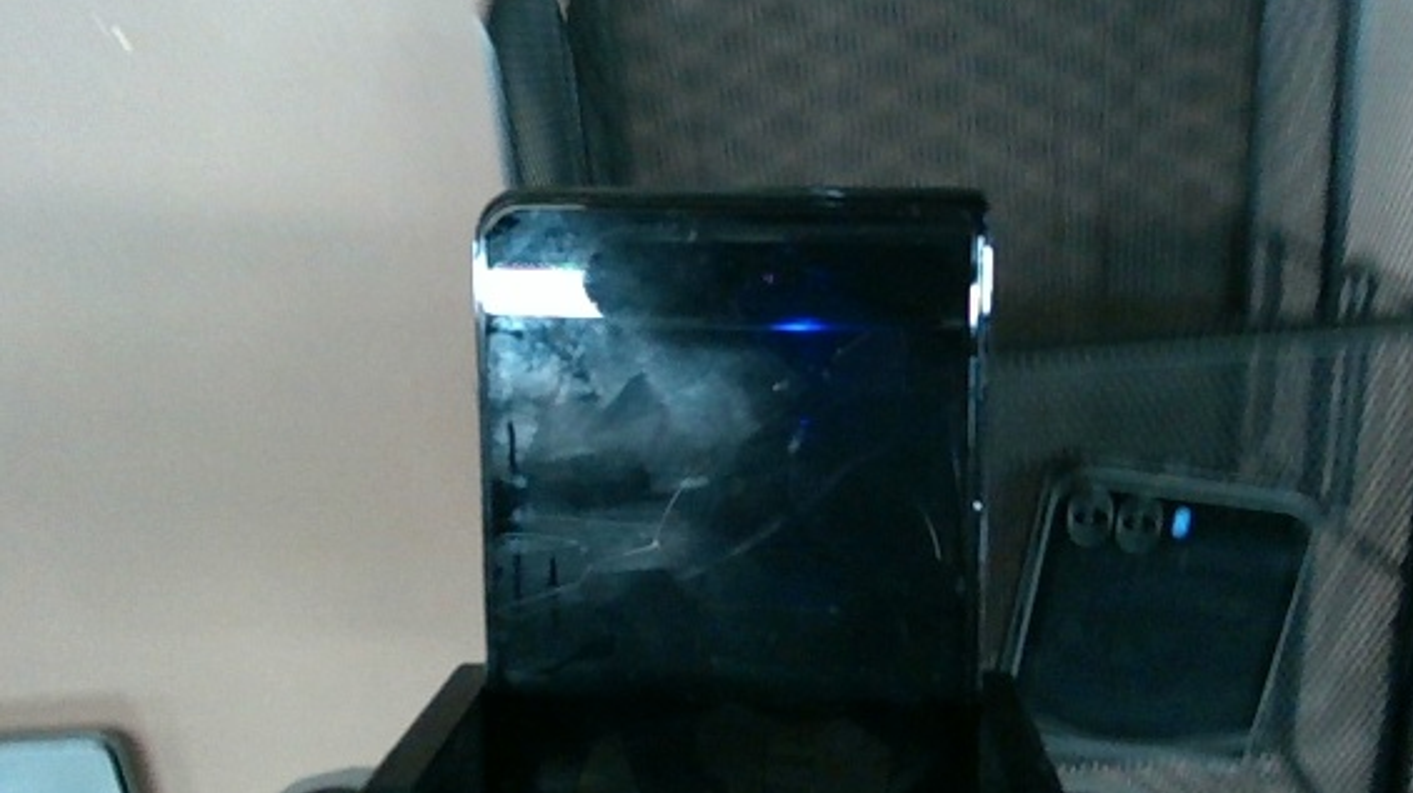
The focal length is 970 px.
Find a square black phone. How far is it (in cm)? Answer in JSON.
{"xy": [731, 383], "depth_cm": 13.3}
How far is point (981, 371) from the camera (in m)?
0.131
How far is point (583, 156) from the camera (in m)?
0.312
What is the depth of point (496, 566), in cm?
13.9
